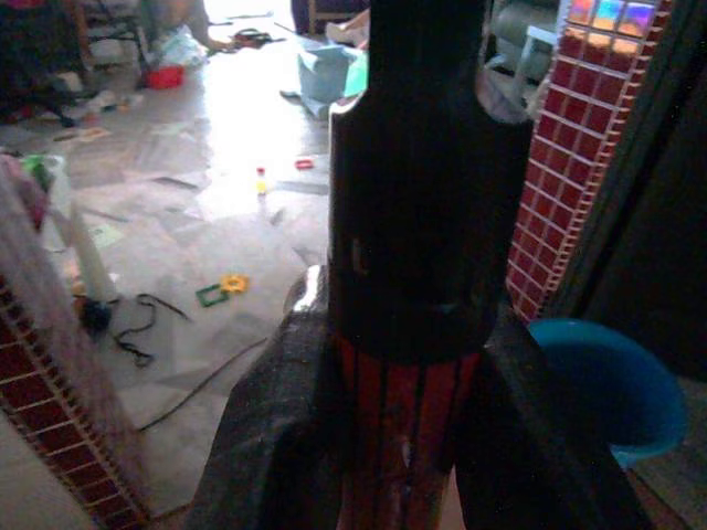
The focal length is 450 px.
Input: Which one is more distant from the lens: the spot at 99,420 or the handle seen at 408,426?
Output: spot at 99,420
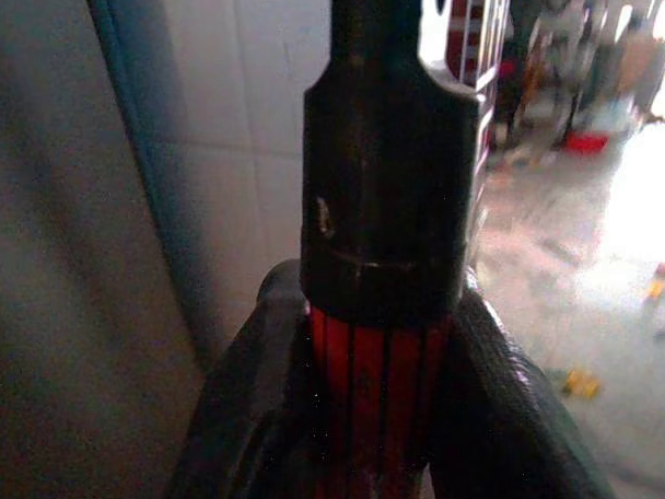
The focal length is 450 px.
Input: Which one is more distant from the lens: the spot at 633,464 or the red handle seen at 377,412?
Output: spot at 633,464
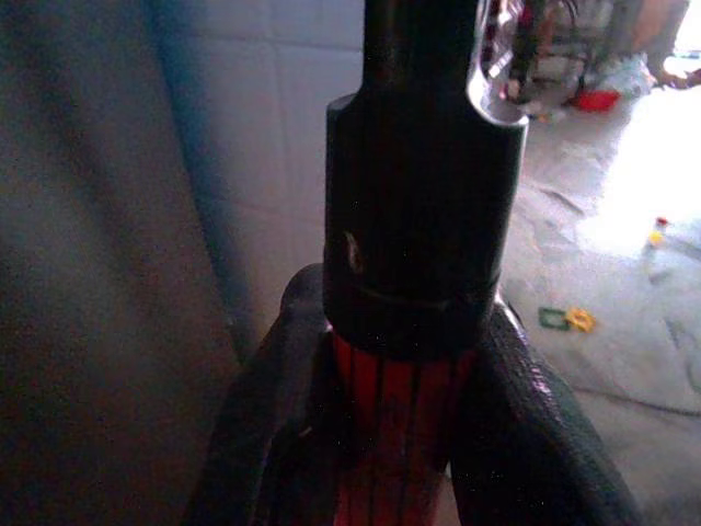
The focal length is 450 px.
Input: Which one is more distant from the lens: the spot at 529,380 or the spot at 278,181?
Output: spot at 278,181
